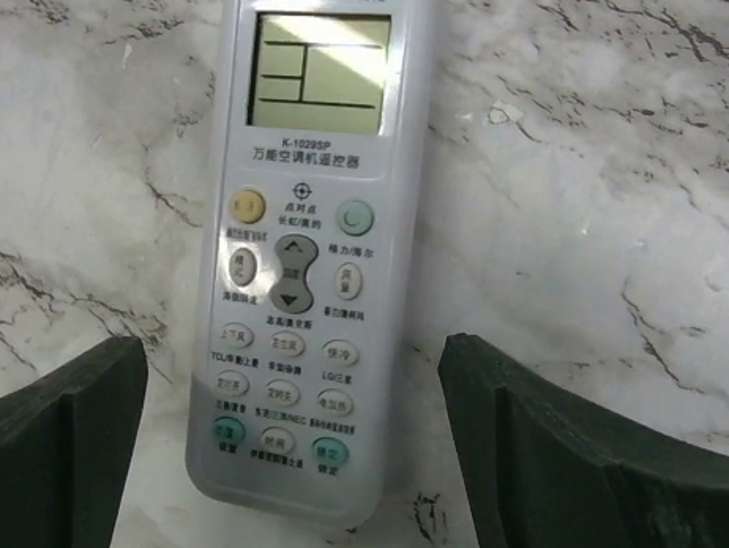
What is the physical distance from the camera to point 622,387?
0.491 ft

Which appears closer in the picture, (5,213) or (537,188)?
(537,188)

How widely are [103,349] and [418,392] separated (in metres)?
0.077

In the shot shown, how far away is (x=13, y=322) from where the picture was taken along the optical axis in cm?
18.0

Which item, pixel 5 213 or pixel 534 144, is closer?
pixel 534 144

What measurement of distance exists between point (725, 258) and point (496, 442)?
0.242 feet

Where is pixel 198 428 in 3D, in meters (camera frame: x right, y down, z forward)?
(-0.040, 0.037, 0.146)

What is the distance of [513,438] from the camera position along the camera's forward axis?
102mm

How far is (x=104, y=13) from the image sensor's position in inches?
6.51

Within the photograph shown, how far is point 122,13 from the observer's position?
0.165 meters

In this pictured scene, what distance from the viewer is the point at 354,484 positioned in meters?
0.139

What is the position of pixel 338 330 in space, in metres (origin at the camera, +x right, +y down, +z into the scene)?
(-0.006, 0.012, 0.136)

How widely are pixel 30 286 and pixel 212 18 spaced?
0.094 metres

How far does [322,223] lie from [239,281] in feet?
0.078

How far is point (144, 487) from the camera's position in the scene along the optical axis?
17.6cm

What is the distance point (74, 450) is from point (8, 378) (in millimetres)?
98

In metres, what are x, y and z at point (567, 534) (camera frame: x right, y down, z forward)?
(0.026, 0.034, 0.082)

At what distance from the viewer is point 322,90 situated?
13.5 centimetres

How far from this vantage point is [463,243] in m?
0.153

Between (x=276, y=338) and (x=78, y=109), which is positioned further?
(x=78, y=109)

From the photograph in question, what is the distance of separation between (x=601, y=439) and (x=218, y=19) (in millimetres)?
136
